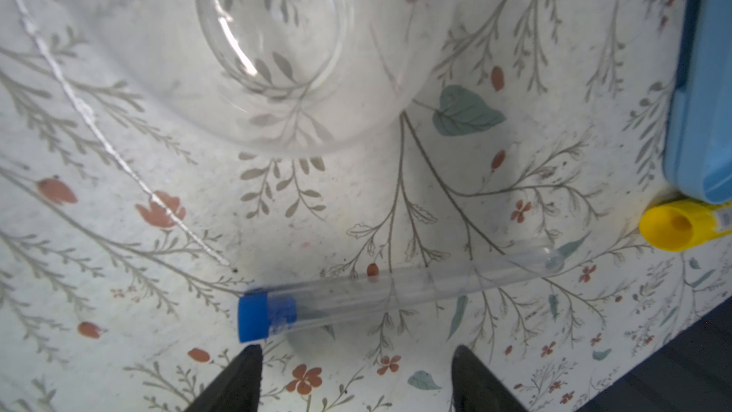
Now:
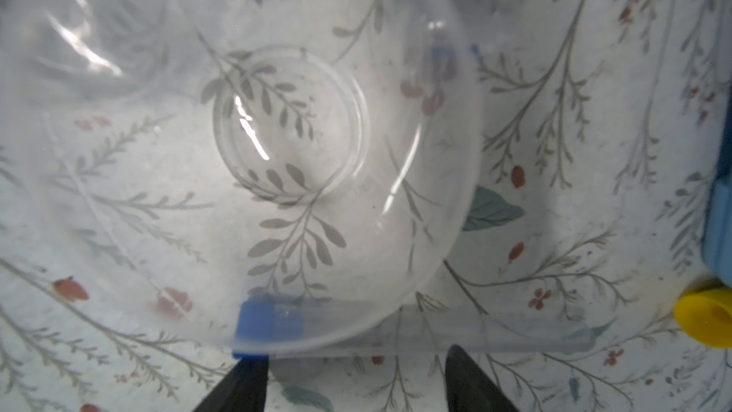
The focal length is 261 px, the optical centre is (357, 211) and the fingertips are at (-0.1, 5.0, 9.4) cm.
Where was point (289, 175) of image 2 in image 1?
[277, 65]
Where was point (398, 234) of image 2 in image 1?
[387, 136]
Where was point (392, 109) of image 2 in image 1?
out of view
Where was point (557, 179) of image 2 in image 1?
[534, 83]
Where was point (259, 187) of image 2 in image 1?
[248, 78]
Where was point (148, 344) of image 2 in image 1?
[143, 255]
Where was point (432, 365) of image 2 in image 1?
[425, 283]
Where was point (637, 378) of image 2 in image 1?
[608, 295]
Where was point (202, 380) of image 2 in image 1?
[201, 295]
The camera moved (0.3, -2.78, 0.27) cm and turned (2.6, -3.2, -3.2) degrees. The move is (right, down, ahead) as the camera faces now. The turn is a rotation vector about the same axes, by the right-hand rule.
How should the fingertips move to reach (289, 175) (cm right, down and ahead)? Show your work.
Same point in image 1: (277, 65)
Lens distortion: small
Without the rotation = (277, 65) rotated by (-2.6, 3.2, 3.2) degrees = (302, 78)
Parallax in y = 78 − 175 = -97 px
Pixels from centre = 78 − 211 = -133 px
Depth = (focal length × move down − pixels from centre × move ahead) ÷ parallax = (261 × (-2.78) − (-133) × 0.27) ÷ (-97) = (-725.58 − (-35.91)) ÷ (-97) = -689.67 ÷ (-97) = 7.1 cm
Right of the camera = (x − centre x) × depth ÷ focal length = (289 − 357) × 7.1 ÷ 261 = -1.8 cm
Down from the camera = (y − centre y) × depth ÷ focal length = (175 − 211) × 7.1 ÷ 261 = -1.0 cm
From the fingertips = (right, down, depth) − fingertips = (-1.8, -1.0, 7.1) − (-0.1, 5.0, 9.4) = (-1.7, -6.0, -2.3) cm
Between the fingers? no
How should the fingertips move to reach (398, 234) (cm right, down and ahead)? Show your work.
Same point in image 1: (387, 136)
Lens distortion: small, but non-square pixels can throw off triangulation
Estimated depth ≈ 9.2 cm
Right of the camera = (x − centre x) × depth ÷ focal length = (398 − 357) × 9.2 ÷ 261 = 1.4 cm
Down from the camera = (y − centre y) × depth ÷ focal length = (234 − 211) × 9.2 ÷ 261 = 0.8 cm
From the fingertips = (right, down, depth) − fingertips = (1.4, 0.8, 9.2) − (-0.1, 5.0, 9.4) = (1.5, -4.2, -0.2) cm
Between the fingers? no
